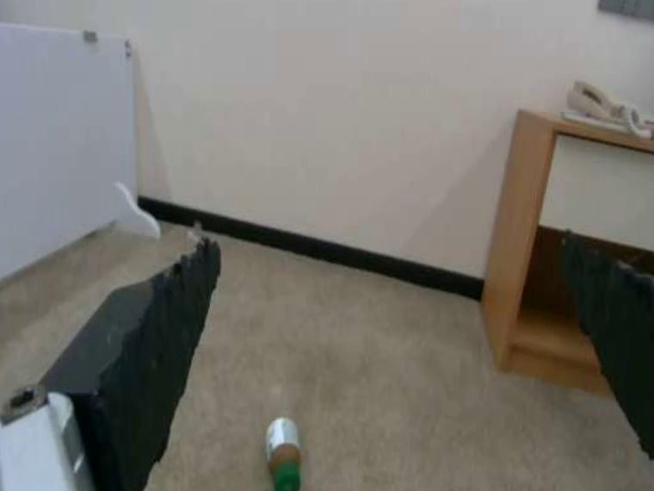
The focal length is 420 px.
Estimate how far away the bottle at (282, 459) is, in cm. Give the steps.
Real size ~ 5.1 cm
Edges: (267, 461), (301, 457)
Size in the image = sqrt((301 - 267)**2 + (461 - 457)**2) = 34 px
Distance = focal length * real size / size in the image = 420 * 5.1 / 34 = 63.0 cm
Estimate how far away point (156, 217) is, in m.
1.353
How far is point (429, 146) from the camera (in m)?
1.189
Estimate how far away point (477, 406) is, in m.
0.872
